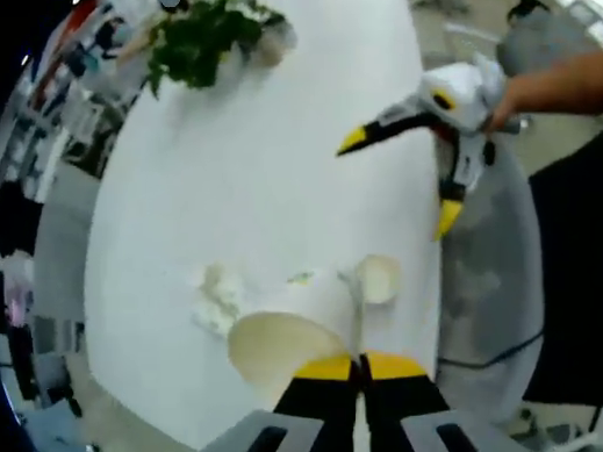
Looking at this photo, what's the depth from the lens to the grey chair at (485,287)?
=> Depth: 30.1 centimetres.
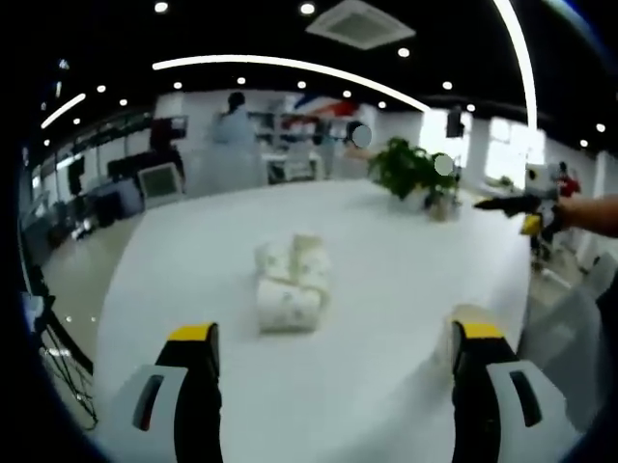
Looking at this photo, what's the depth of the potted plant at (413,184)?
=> Depth: 75.1 centimetres.
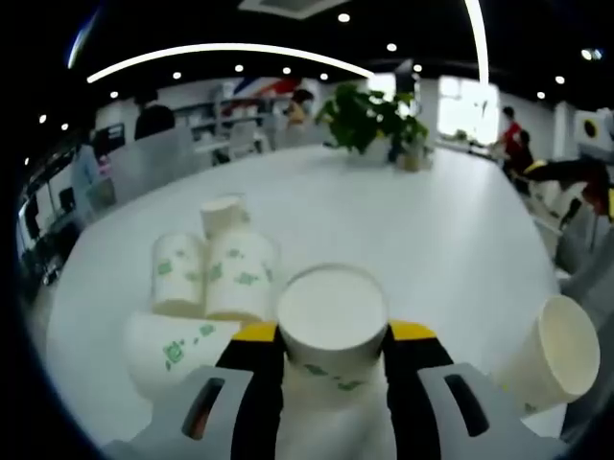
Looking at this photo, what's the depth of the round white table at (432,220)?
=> Depth: 33.5 centimetres.
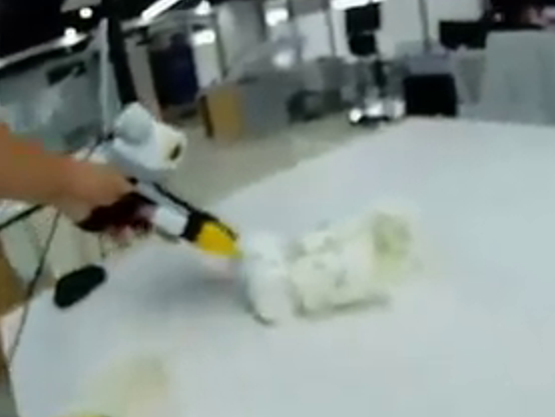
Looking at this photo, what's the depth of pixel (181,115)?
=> Depth: 581.3 centimetres.
